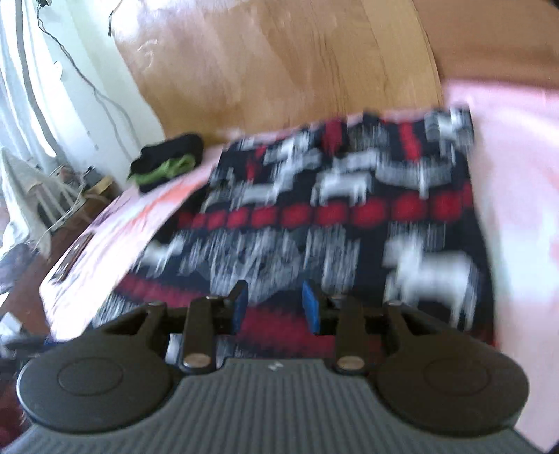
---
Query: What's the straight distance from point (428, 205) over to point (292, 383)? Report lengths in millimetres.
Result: distance from point (428, 205) to point (292, 383) is roughly 170 millimetres
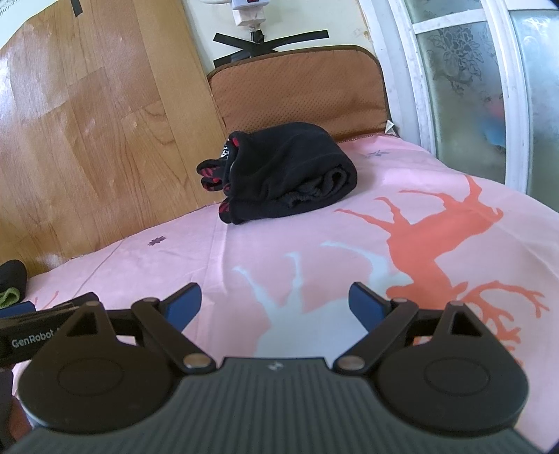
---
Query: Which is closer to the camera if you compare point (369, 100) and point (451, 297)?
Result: Of point (451, 297) and point (369, 100), the one nearer the lens is point (451, 297).
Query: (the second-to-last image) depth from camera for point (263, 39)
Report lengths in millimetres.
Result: Point (263, 39) is at a depth of 319 millimetres.
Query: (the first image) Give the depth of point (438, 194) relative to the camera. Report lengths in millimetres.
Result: The z-distance from the camera to point (438, 194) is 174 millimetres.
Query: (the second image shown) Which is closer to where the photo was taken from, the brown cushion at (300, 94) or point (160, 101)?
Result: Measured from the camera, the closer of the brown cushion at (300, 94) and point (160, 101) is point (160, 101).
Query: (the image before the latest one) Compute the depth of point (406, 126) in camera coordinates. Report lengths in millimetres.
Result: The range from the camera to point (406, 126) is 267 millimetres.
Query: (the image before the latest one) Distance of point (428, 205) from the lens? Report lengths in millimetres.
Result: Along the camera's viewing axis, point (428, 205) is 172 millimetres out.
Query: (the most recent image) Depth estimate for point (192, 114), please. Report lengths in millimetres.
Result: The photo places point (192, 114) at a depth of 364 millimetres.
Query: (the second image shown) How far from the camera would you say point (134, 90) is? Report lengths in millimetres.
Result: The depth of point (134, 90) is 317 millimetres.
